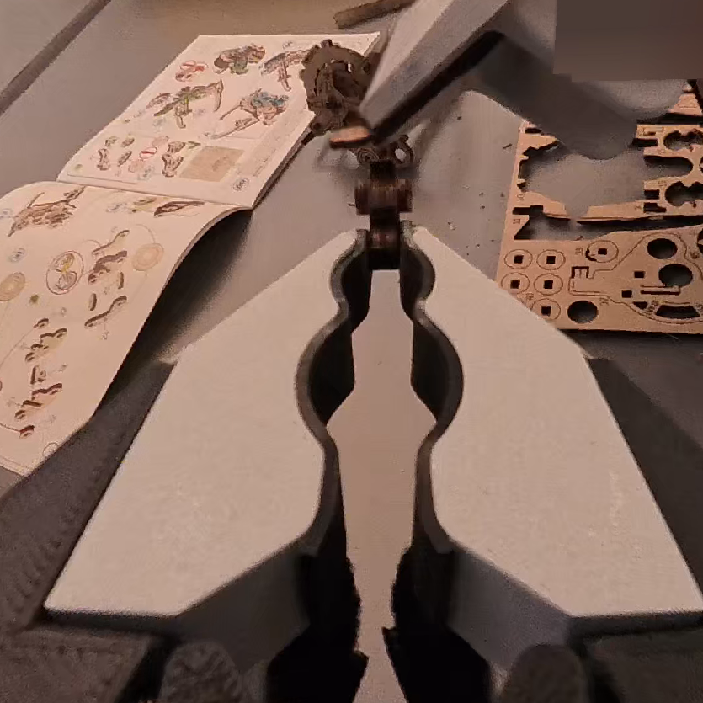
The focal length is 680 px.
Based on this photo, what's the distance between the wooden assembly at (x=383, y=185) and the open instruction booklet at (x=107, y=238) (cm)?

~21.3 cm.

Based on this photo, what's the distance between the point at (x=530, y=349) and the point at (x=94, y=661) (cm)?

~6.4 cm.

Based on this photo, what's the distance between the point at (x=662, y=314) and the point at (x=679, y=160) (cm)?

~8.0 cm.

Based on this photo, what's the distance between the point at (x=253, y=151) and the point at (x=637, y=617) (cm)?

~32.5 cm.

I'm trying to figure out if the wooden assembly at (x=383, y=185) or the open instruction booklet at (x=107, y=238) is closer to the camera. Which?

The wooden assembly.

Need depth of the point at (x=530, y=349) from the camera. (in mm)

~96 mm.

